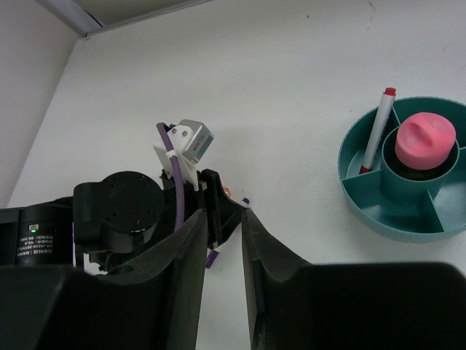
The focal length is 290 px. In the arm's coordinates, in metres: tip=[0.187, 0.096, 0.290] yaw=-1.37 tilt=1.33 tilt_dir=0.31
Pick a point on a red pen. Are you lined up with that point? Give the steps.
Red pen: pixel (377, 127)
Going straight down, the gripper lands at: (318, 271)
Offset right in the image ≈ 0.099 m
Offset up in the image ≈ 0.134 m
Image right, in the arm's axes = (cos(yaw), sin(yaw)) = (cos(-1.37), sin(-1.37)) = (0.199, -0.980)
Image up, in the arm's axes = (-sin(yaw), cos(yaw)) = (0.980, 0.199)
Move = offset right × image right + offset up × image up = 0.099 × (0.199, -0.980) + 0.134 × (0.980, 0.199) = (0.151, -0.070) m
New position = tip + move = (0.187, 0.096) + (0.151, -0.070) = (0.338, 0.026) m
Length of the move = √(0.151² + (-0.070)²) = 0.166 m
Lined up (within 0.02 m)? 0.166 ≥ 0.02, so no
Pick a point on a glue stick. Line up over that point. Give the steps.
Glue stick: pixel (426, 138)
Going straight down, the gripper lands at: (318, 271)
Offset right in the image ≈ 0.124 m
Offset up in the image ≈ 0.077 m
Image right, in the arm's axes = (cos(yaw), sin(yaw)) = (cos(-1.37), sin(-1.37)) = (0.199, -0.980)
Image up, in the arm's axes = (-sin(yaw), cos(yaw)) = (0.980, 0.199)
Move = offset right × image right + offset up × image up = 0.124 × (0.199, -0.980) + 0.077 × (0.980, 0.199) = (0.100, -0.106) m
New position = tip + move = (0.187, 0.096) + (0.100, -0.106) = (0.287, -0.010) m
Length of the move = √(0.100² + (-0.106)²) = 0.146 m
Lined up before the move (within 0.02 m)? 0.146 ≥ 0.02, so no
